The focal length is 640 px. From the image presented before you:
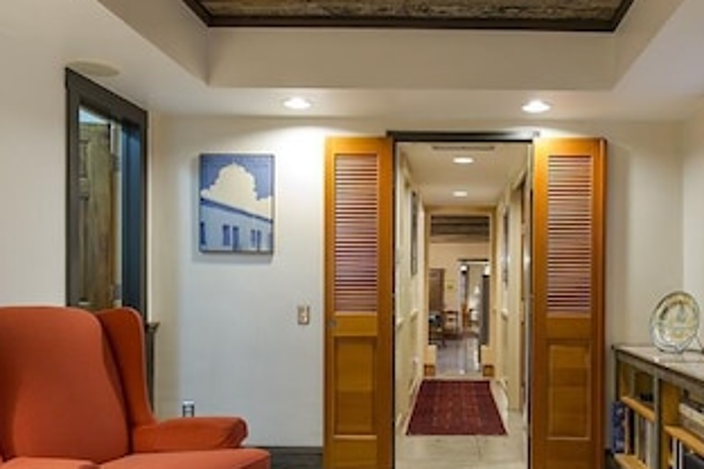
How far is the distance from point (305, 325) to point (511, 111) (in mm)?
1751

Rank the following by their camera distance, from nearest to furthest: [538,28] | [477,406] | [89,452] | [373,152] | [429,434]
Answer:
[89,452], [538,28], [373,152], [429,434], [477,406]

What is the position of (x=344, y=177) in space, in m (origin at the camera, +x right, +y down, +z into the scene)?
(-0.02, -0.33, 3.92)

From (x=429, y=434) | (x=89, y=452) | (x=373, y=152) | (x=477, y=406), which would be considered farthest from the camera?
(x=477, y=406)

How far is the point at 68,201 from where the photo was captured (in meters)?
3.26

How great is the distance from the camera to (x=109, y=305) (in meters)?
3.76

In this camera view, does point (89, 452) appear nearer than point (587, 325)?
Yes

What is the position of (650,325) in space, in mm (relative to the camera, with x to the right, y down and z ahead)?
(1745, 530, 3461)

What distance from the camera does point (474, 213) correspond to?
858cm

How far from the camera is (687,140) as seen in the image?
3.61 meters

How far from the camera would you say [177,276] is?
4036 mm

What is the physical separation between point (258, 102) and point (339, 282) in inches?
43.8

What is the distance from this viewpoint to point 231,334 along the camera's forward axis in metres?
3.97

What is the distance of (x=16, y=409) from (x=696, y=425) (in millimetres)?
2573

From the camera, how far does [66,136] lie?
3290mm

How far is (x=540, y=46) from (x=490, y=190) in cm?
370

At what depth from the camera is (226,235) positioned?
3991 mm

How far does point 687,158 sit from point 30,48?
3401 millimetres

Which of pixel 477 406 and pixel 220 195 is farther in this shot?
pixel 477 406

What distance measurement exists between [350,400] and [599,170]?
2024 millimetres

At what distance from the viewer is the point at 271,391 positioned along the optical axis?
3904 mm

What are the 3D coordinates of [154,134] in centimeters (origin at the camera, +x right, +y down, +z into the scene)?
(-114, -57, 413)

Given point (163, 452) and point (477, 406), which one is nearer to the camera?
point (163, 452)
